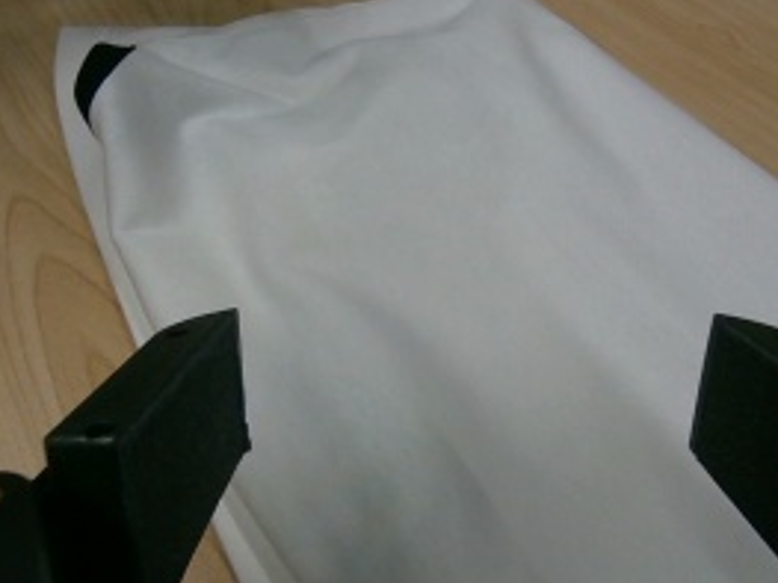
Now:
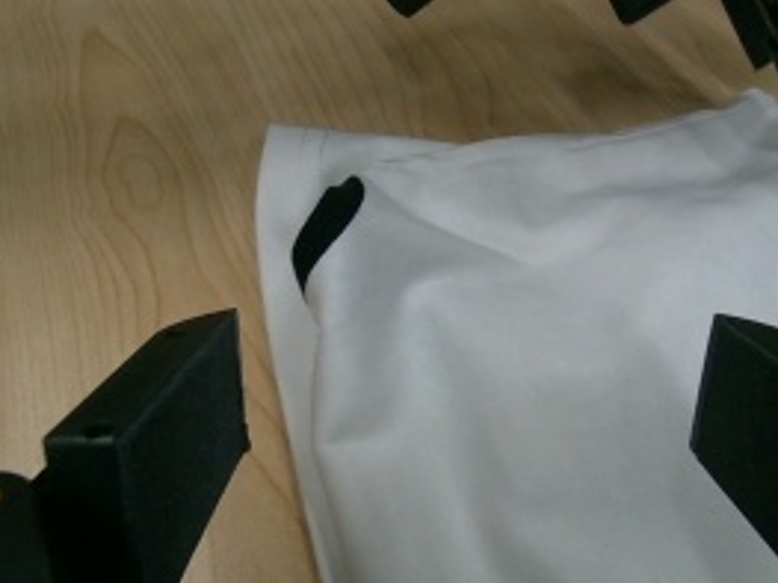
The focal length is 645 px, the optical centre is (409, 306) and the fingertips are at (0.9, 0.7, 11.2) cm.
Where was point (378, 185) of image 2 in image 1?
[160, 58]
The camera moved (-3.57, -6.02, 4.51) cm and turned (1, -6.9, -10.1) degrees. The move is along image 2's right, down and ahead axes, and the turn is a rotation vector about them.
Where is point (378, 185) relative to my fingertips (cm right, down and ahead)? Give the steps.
In image 1: (160, 58)
Lens distortion: small
With the camera's turn undone = (160, 58) rotated by (-1, 6.9, 10.1) degrees = (290, 47)
Disparity in y = 47 - 185 = -138 px
Pixels from centre = 47 - 306 = -259 px
Depth = (focal length · move down - pixels from centre · move ahead) / disparity = (645 · (-6.02) - (-259) · 4.51) / (-138) = (-3882.9 - (-1168.09)) / (-138) = -2714.81 / (-138) = 19.7 cm
Right of the camera = (x - centre x) · depth / focal length = (378 - 409) · 19.7 / 645 = -0.9 cm
Down from the camera = (y - centre y) · depth / focal length = (185 - 306) · 19.7 / 645 = -3.7 cm
From the fingertips = (right, down, depth) - fingertips = (-0.9, -3.7, 19.7) - (0.9, 0.7, 11.2) = (-1.8, -4.4, 8.5) cm
Between the fingers? no
